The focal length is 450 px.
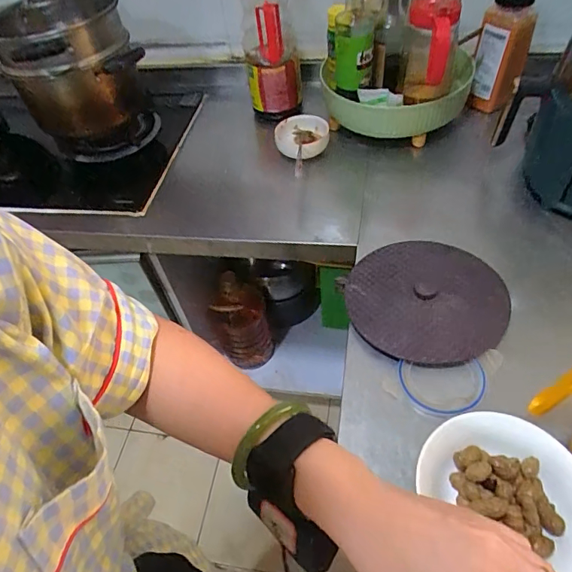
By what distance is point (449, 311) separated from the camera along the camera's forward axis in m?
0.58

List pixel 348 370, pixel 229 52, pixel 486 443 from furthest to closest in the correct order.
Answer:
pixel 229 52
pixel 348 370
pixel 486 443

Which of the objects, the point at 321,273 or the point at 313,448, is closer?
the point at 313,448

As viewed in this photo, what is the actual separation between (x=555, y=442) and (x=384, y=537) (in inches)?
10.87

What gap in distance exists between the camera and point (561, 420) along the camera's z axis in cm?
46.8

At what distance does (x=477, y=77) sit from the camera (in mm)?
883

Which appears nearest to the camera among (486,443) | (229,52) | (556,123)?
(486,443)

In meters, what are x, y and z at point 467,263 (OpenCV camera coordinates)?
(0.244, -0.031, 0.602)

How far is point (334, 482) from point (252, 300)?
0.94m

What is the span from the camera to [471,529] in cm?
24.4

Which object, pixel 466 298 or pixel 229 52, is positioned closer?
pixel 466 298

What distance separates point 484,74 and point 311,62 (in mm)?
392

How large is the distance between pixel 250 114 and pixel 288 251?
474mm

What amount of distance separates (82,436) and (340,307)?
1.14 metres

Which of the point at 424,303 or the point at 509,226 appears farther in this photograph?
the point at 509,226

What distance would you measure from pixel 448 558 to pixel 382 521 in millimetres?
37

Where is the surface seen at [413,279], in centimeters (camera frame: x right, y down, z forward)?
(17.2, -0.9, 60.2)

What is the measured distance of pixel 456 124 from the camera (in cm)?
85.8

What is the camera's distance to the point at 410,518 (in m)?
0.25

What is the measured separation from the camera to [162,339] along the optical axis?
13.27 inches

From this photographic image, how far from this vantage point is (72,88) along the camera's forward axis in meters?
0.79

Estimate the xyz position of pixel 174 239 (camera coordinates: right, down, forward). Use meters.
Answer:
(-0.191, -0.080, 0.770)

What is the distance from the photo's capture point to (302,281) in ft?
4.39
